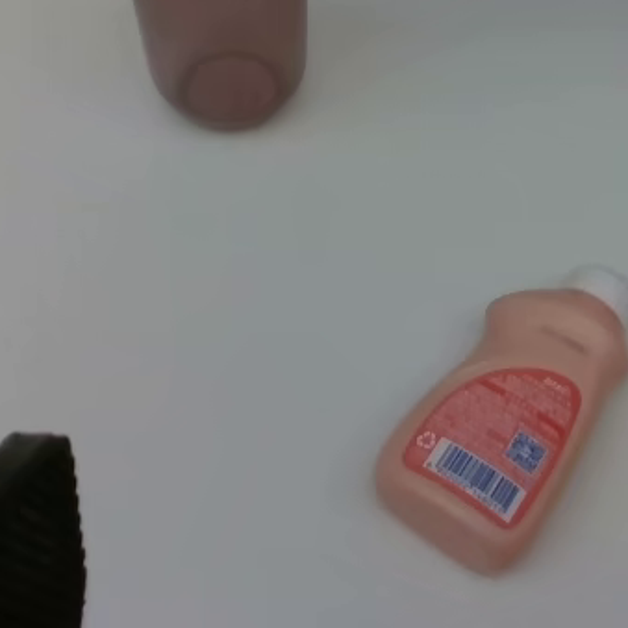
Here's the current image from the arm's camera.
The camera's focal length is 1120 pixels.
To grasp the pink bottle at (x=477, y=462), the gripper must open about 46 millimeters.
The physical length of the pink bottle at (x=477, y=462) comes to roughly 115 millimeters.
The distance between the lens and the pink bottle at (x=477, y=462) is 356 millimeters.
